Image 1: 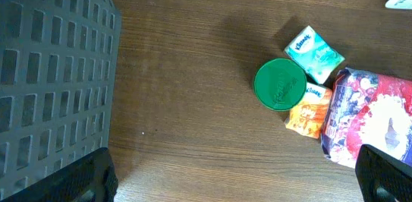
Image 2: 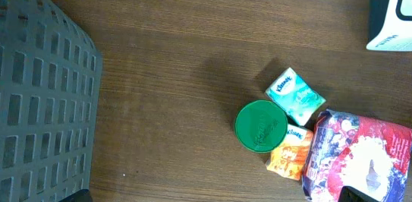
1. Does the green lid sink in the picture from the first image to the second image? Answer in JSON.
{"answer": "yes"}
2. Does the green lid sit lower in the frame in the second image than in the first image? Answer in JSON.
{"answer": "yes"}
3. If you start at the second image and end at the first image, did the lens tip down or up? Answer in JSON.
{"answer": "down"}
